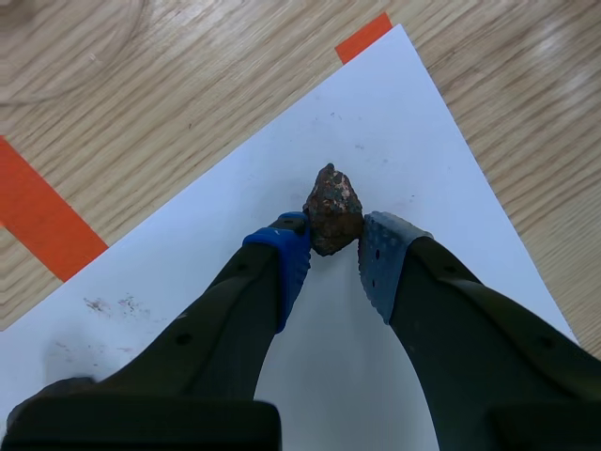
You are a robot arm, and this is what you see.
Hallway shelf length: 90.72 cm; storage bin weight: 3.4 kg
Estimate the true distance between the surface at (505, 286) and the white paper sheet seen at (394, 122). Report lengths in cm. Approximately 7.8 cm.
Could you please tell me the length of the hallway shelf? 90.72 cm
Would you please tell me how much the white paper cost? I can't tell from the photo.
how far away is the white paper sheet seen at (394, 122) from the camera in this shot
Report lengths in cm. Approximately 12.1 cm.
quick q: the surface at (20, 358) under 20 cm from the cam? Answer yes or no. Yes.
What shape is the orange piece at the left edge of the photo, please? A straight-edged strip
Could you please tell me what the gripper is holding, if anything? It is holding a small, rough, dark brown lump that looks like a rock.
